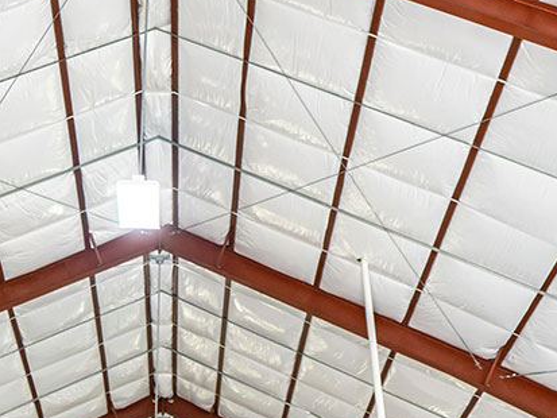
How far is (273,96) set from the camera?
62.1ft

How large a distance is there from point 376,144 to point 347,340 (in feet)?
24.1

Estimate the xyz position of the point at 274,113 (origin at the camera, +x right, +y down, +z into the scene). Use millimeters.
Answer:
(-99, -1980, 19293)

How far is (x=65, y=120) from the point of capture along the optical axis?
1939 cm

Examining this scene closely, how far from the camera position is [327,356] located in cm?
2559

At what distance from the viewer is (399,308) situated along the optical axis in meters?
22.7

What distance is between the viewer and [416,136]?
725 inches

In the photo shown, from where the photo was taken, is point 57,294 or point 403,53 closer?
point 403,53

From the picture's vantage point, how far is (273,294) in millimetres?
23232

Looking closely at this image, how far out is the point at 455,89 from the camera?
17.3 metres

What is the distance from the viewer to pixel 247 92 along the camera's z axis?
19.1 m

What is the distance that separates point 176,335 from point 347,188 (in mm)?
9629

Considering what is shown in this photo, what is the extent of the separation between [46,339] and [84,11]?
10989mm

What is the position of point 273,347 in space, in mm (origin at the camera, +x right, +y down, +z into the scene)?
(-197, 3827, 26209)

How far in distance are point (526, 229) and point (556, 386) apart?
16.6 feet

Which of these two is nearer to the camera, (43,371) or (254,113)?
(254,113)

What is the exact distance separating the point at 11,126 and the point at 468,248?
9.89 meters

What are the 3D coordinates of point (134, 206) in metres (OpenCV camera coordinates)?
(-2.62, -0.03, 16.64)

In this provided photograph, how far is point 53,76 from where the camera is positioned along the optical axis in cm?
1828

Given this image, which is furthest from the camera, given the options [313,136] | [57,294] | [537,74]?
[57,294]

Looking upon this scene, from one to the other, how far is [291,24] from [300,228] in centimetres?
595

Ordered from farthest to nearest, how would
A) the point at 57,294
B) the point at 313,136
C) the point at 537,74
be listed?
the point at 57,294 > the point at 313,136 > the point at 537,74

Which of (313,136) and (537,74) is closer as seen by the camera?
(537,74)
